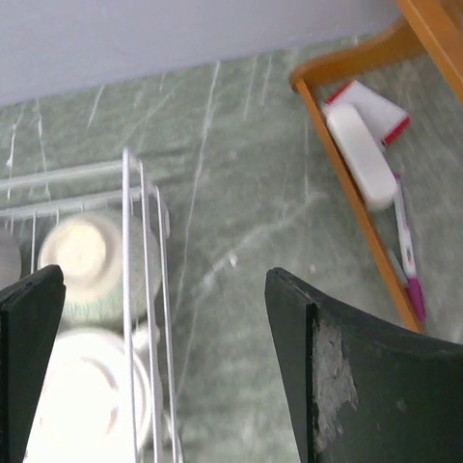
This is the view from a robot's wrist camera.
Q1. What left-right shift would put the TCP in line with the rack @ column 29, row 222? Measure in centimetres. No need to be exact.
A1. Lining my fingers up with the rack @ column 29, row 222 takes a sideways move of 17 centimetres to the left.

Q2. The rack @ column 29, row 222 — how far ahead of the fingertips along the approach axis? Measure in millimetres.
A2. The approach depth from the fingertips to the rack @ column 29, row 222 is about 205 millimetres.

